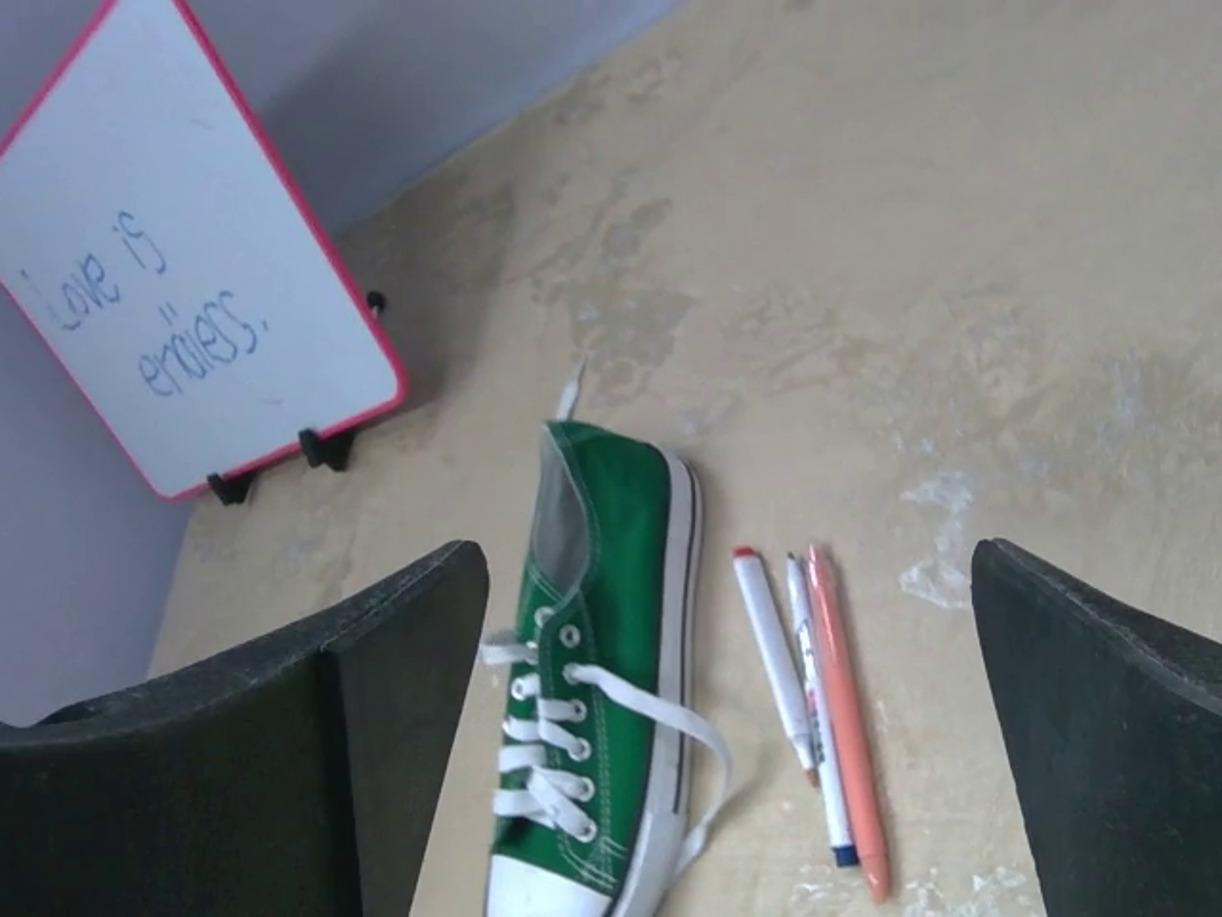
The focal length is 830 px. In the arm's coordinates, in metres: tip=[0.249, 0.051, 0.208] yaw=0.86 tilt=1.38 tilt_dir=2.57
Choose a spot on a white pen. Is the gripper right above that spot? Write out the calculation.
White pen: at (745, 558)
Spot straight below the gripper: (1054, 705)
Offset right in the image ≈ -0.125 m
Offset up in the image ≈ 0.077 m
Image right, in the arm's axes = (cos(yaw), sin(yaw)) = (cos(0.86), sin(0.86)) = (0.652, 0.758)
Image up, in the arm's axes = (-sin(yaw), cos(yaw)) = (-0.758, 0.652)
Move = offset right · image right + offset up · image up = -0.125 · (0.652, 0.758) + 0.077 · (-0.758, 0.652) = (-0.140, -0.045) m
Target = tip + move = (0.249, 0.051) + (-0.140, -0.045) = (0.109, 0.006) m
Distance to move = √((-0.140)² + (-0.045)²) = 0.147 m
Lined up (within 0.02 m)? 0.147 ≥ 0.02, so no
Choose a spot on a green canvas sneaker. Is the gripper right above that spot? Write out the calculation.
Green canvas sneaker: at (592, 854)
Spot straight below the gripper: (1054, 705)
Offset right in the image ≈ -0.190 m
Offset up in the image ≈ -0.049 m
Image right, in the arm's axes = (cos(yaw), sin(yaw)) = (cos(0.86), sin(0.86)) = (0.652, 0.758)
Image up, in the arm's axes = (-sin(yaw), cos(yaw)) = (-0.758, 0.652)
Move = offset right · image right + offset up · image up = -0.190 · (0.652, 0.758) + (-0.049) · (-0.758, 0.652) = (-0.087, -0.176) m
Target = tip + move = (0.249, 0.051) + (-0.087, -0.176) = (0.162, -0.125) m
Distance to move = √((-0.087)² + (-0.176)²) = 0.196 m
Lined up (within 0.02 m)? 0.196 ≥ 0.02, so no
